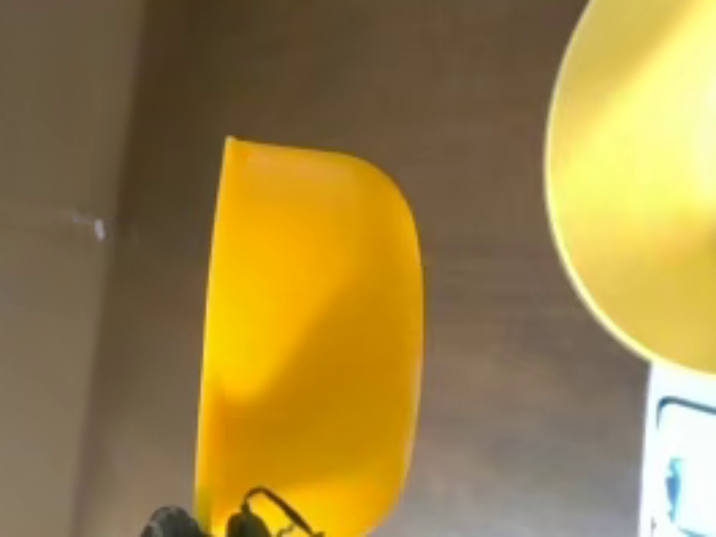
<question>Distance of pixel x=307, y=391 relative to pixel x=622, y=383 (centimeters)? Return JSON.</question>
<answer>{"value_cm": 24.6}</answer>
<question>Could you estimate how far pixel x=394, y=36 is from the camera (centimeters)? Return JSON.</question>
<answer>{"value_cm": 48.5}</answer>
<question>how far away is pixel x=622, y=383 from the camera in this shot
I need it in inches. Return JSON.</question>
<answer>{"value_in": 13.1}</answer>
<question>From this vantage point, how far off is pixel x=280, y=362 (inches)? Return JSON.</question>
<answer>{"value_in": 4.3}</answer>
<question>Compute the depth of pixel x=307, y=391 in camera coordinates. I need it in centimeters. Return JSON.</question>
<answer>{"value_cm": 10.9}</answer>
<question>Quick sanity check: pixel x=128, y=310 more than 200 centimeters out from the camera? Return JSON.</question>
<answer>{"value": false}</answer>
